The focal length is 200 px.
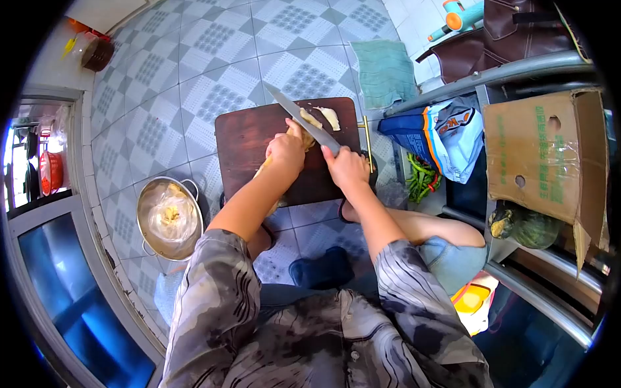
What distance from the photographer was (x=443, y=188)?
63.9cm

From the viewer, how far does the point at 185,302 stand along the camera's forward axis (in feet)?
0.551

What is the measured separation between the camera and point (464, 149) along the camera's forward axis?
1.189ft

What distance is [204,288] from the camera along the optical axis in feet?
0.615

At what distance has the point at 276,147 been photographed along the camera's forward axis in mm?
402

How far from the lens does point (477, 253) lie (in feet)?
0.837

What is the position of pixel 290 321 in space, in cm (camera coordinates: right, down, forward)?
(-3.0, 18.4, 25.3)

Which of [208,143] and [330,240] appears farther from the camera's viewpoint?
[330,240]

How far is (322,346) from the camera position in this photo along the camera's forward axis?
0.199 m

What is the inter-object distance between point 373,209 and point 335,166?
0.129 metres

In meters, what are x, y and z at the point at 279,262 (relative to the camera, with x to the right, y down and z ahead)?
(-0.111, 0.245, 0.698)

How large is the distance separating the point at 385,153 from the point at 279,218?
0.429m

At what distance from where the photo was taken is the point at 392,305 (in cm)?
24.8

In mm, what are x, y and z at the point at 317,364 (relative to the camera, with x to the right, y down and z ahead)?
(7, 192, 170)

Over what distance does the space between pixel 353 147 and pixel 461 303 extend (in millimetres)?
529

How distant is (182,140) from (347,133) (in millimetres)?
553

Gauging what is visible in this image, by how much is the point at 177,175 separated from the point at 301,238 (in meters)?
0.503

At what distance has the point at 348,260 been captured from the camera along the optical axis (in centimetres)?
72.6

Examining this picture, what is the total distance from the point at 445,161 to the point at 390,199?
0.266 m
